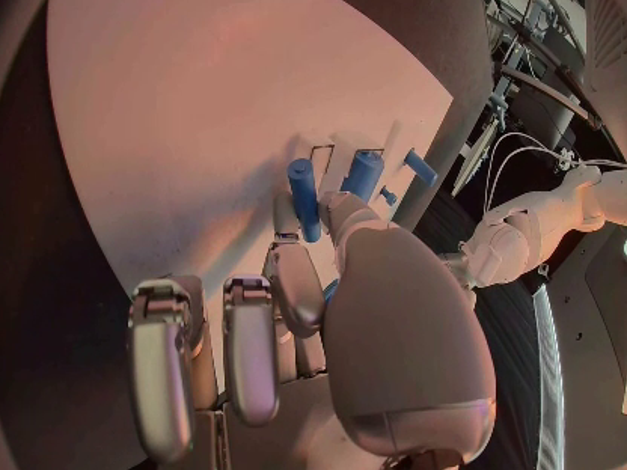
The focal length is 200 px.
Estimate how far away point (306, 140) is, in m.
0.110
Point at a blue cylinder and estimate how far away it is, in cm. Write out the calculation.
Position in the image: (368, 167)
Edges: (349, 167), (377, 180)
Apparent span = sqrt((377 - 349)**2 + (180 - 167)**2) = 31 px
Actual span ~ 2.2 cm
Depth = focal length * actual span / apparent span = 200 * 2.2 / 31 = 14.2 cm
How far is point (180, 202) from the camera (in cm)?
8.3
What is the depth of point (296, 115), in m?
0.101
